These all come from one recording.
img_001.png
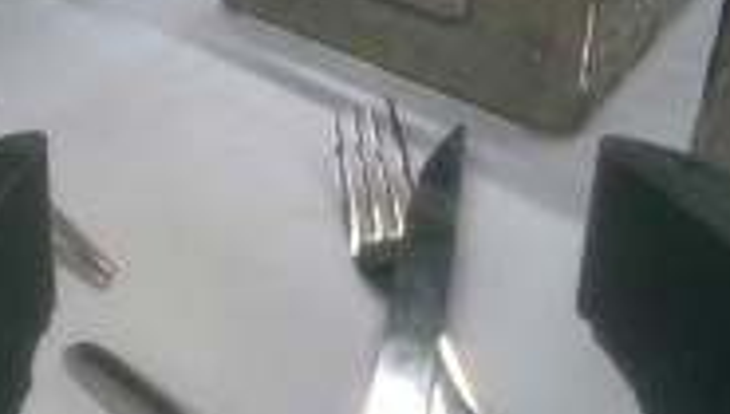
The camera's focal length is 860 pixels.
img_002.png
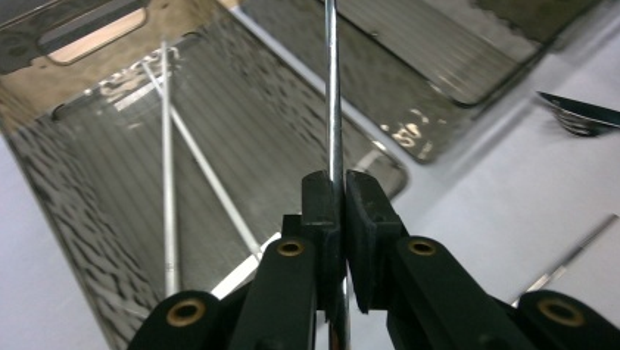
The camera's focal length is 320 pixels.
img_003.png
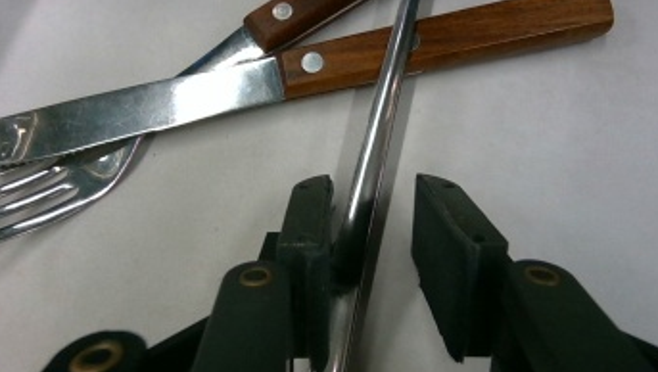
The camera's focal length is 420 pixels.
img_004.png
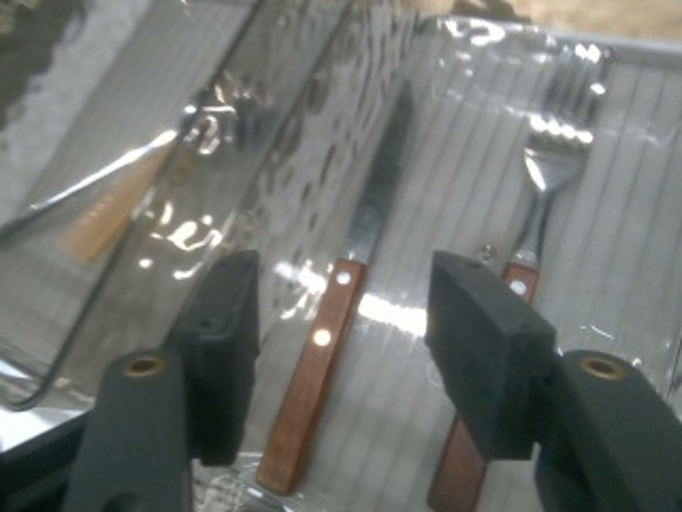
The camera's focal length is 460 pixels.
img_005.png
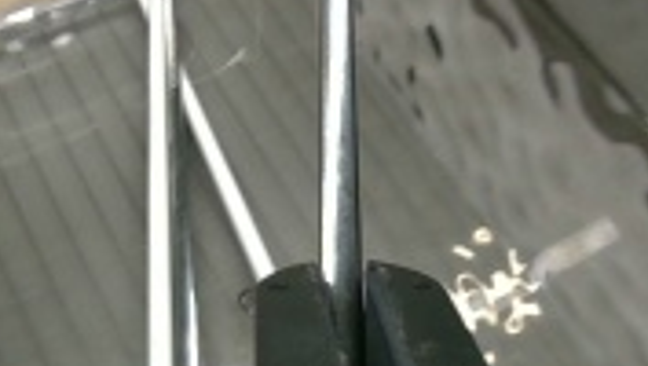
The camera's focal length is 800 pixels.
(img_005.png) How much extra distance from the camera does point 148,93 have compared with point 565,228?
Approx. 4.8 cm
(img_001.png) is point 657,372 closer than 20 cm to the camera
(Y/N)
Y
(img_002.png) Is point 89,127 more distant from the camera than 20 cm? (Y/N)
Y
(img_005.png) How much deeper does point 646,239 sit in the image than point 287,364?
Approx. 9.8 cm
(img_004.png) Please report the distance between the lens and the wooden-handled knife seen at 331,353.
Approx. 19.8 cm
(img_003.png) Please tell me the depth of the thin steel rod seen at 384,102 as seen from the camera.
Approx. 11.2 cm
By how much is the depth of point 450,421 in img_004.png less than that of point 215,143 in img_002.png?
7.3 cm
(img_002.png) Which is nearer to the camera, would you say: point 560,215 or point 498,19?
Point 560,215
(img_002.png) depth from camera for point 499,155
Approx. 25.3 cm
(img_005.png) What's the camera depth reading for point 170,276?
Approx. 21.7 cm
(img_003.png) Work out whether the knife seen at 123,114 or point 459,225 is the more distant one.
The knife seen at 123,114
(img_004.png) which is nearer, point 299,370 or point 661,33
Point 299,370
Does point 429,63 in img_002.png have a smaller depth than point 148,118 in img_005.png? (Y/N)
N
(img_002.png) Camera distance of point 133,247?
Approx. 22.3 cm
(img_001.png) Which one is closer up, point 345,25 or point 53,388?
Point 53,388
